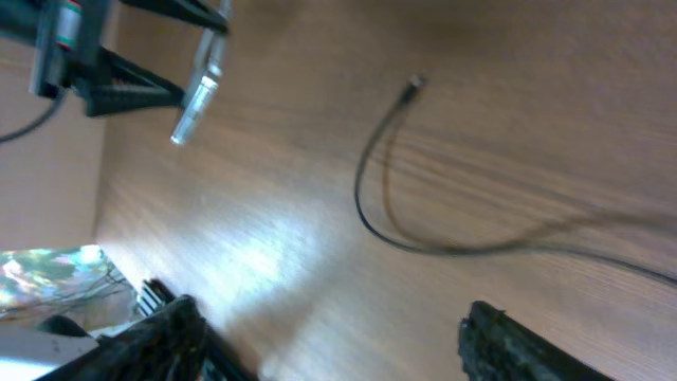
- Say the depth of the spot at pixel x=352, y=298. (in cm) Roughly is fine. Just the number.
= 36
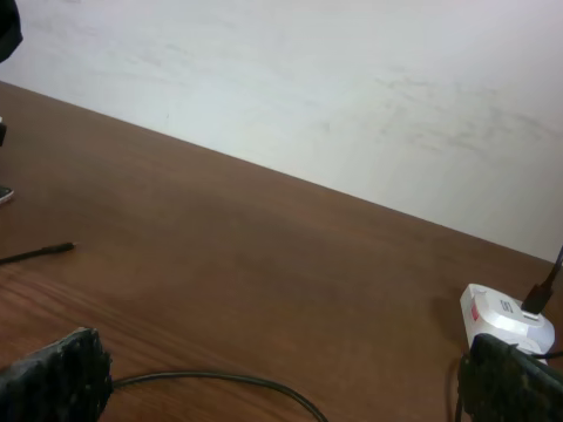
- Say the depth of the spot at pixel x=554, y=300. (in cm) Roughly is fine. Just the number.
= 49
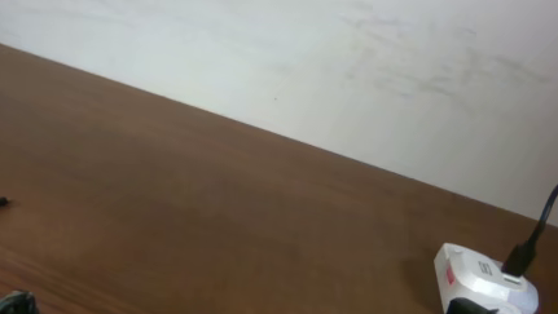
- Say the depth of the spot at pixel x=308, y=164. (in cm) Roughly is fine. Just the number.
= 58
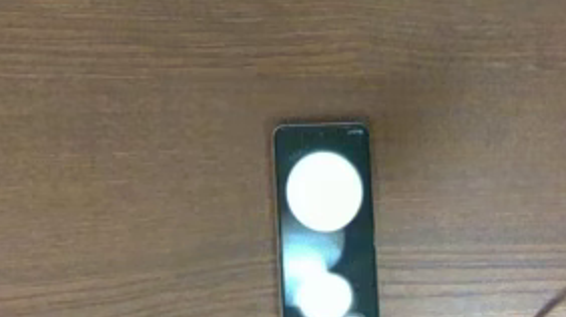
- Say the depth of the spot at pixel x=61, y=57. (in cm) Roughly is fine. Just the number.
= 43
